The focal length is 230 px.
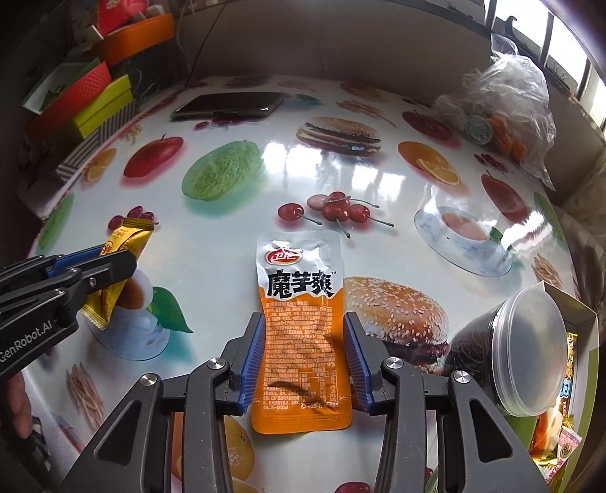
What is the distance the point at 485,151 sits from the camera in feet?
0.82

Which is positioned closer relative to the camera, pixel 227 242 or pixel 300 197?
pixel 227 242

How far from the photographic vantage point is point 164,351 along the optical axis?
0.392ft

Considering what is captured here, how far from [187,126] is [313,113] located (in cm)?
17.0

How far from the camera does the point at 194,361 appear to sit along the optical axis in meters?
0.12

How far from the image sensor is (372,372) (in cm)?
7.2

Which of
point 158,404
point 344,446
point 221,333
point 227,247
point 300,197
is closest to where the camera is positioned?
point 158,404

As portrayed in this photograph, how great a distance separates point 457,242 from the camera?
0.16 metres

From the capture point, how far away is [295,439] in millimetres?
98

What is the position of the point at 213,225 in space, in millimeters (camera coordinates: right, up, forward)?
(-66, 24, 166)

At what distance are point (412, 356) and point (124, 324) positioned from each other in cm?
19.3

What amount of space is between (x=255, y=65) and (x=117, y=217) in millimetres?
426

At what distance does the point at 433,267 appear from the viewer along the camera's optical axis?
0.15 meters

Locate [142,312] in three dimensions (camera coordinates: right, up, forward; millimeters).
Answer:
(-110, -37, 131)

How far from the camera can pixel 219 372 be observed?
0.07 metres

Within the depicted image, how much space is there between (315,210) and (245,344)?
114mm

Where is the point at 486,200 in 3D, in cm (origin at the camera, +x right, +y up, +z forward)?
(20.2, 6.3, 19.0)

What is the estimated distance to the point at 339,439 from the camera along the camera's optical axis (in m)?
0.10

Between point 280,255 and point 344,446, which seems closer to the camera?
point 344,446

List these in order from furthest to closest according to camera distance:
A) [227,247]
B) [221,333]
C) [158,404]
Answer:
[227,247], [221,333], [158,404]

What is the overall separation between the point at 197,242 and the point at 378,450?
18.2 cm

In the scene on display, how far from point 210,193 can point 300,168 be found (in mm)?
82

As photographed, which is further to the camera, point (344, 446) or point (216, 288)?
point (216, 288)
